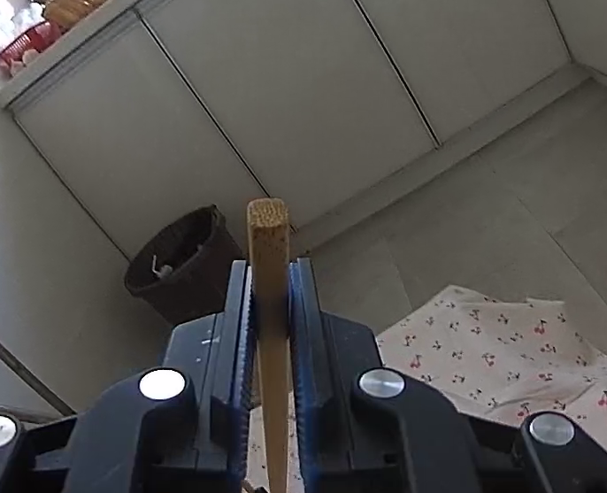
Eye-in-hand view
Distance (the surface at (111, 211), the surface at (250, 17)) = 572 millimetres.
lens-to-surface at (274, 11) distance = 1053 millimetres.
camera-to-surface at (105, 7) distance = 1003 millimetres.
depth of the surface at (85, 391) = 959 millimetres.
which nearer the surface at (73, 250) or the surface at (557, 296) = The surface at (557, 296).
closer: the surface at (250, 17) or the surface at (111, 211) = The surface at (250, 17).
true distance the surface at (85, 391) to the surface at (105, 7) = 778 millimetres.
